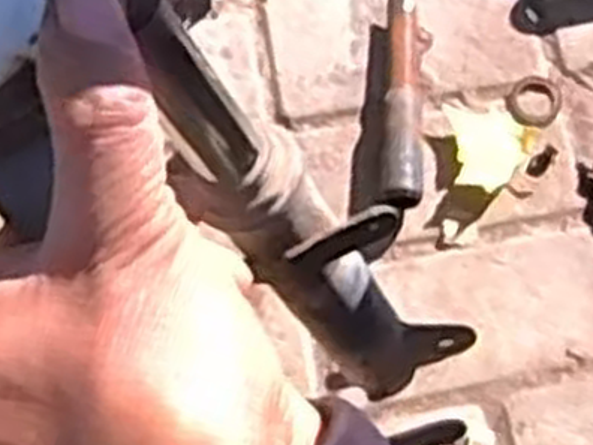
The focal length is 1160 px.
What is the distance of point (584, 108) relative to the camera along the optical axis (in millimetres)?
791

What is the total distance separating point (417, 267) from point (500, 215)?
67 millimetres

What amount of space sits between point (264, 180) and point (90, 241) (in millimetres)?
184

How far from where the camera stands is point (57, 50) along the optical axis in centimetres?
23.8

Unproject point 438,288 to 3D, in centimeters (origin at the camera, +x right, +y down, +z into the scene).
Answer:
(9.2, 4.3, 75.4)

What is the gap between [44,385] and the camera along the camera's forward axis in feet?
0.768

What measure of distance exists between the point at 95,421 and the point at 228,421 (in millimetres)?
25

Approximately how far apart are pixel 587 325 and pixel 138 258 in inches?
21.78

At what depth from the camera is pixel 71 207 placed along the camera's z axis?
0.240 metres

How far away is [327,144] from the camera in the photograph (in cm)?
77.9

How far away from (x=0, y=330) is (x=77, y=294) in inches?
0.68

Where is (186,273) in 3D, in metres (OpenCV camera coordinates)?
(-0.023, 0.010, 0.242)

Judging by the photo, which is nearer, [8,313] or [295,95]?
[8,313]

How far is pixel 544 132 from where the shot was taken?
0.782 metres

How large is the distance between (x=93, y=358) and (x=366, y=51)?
1.976 feet

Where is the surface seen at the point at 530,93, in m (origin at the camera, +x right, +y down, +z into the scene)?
(0.163, -0.089, 0.794)

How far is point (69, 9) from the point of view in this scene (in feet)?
0.796

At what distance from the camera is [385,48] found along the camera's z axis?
80.9cm

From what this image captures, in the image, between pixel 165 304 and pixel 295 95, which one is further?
pixel 295 95

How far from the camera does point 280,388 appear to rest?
24.4 cm

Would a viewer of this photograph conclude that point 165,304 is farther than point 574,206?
No

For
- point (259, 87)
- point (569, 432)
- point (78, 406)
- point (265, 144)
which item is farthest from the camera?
point (259, 87)

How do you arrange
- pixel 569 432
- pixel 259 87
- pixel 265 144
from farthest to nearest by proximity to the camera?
pixel 259 87, pixel 569 432, pixel 265 144
